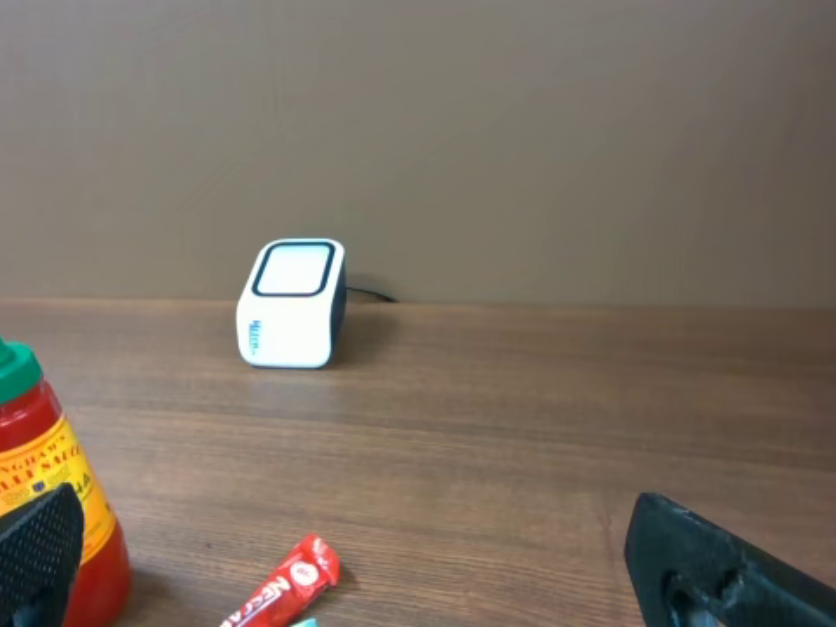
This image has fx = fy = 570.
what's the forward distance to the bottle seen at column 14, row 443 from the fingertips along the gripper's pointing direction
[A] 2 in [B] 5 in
[B]
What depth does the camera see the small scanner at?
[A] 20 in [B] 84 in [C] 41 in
[A]
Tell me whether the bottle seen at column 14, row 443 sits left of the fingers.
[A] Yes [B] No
[A]
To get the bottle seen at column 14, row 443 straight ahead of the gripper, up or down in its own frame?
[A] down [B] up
[A]
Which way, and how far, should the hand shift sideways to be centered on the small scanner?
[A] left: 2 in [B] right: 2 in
[A]
